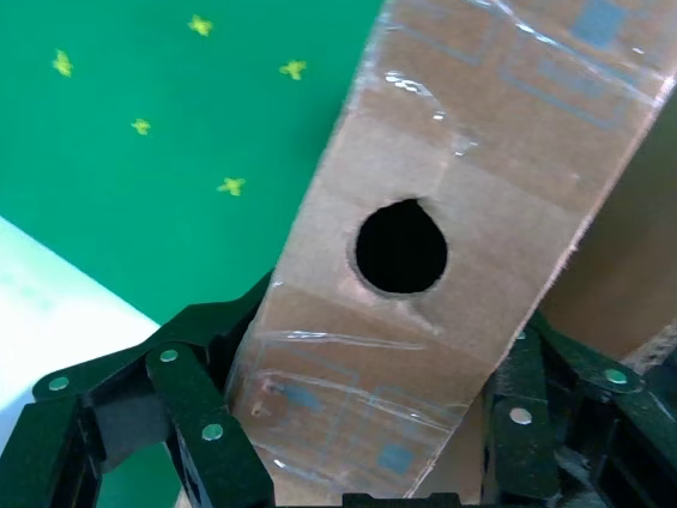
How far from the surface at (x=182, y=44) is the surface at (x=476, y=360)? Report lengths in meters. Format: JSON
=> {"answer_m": 0.279}
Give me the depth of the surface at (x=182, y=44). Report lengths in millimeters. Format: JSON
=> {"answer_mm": 311}
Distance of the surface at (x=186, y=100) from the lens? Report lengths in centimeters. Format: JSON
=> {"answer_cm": 32.4}
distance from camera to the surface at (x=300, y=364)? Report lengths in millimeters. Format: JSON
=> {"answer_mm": 111}
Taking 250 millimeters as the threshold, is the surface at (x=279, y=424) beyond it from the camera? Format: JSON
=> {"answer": false}
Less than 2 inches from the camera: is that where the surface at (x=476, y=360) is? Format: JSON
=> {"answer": false}
